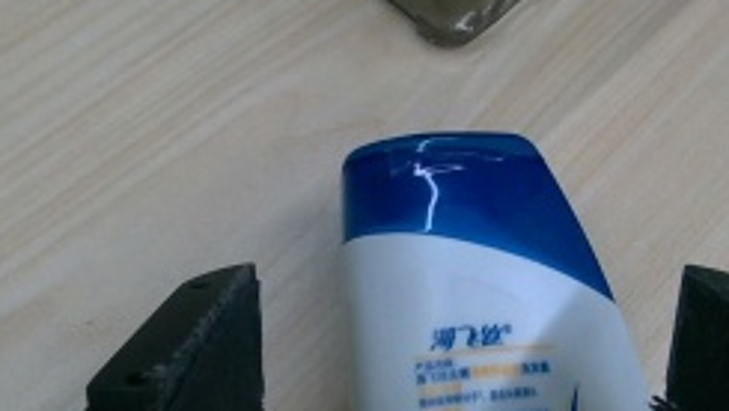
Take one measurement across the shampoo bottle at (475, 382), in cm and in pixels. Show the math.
Physical span: about 5.3 cm
Endpoints: (356, 390), (641, 372)
Apparent span = sqrt((641 - 356)^2 + (390 - 372)^2) = 286 px
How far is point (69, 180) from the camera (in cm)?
15.5
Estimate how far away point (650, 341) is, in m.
0.15
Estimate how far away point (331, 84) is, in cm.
16.9
